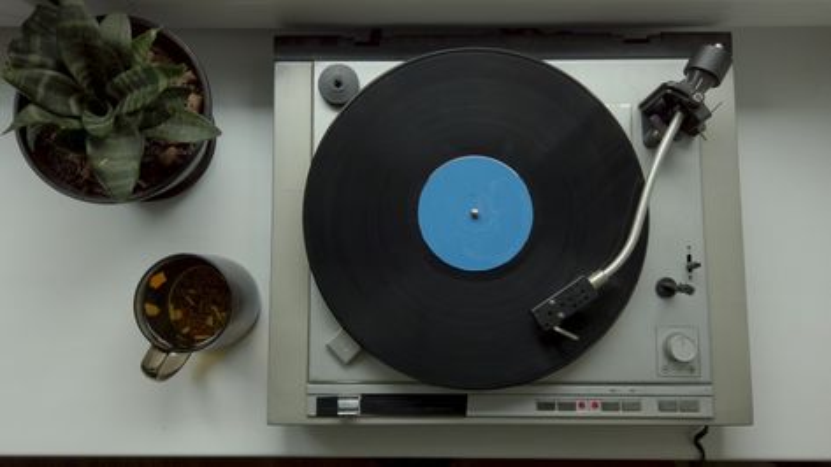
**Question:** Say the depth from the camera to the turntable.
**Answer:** 0.668m

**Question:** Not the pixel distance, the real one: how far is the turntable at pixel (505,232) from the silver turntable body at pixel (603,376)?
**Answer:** 0.152m

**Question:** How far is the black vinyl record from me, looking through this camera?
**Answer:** 0.665m

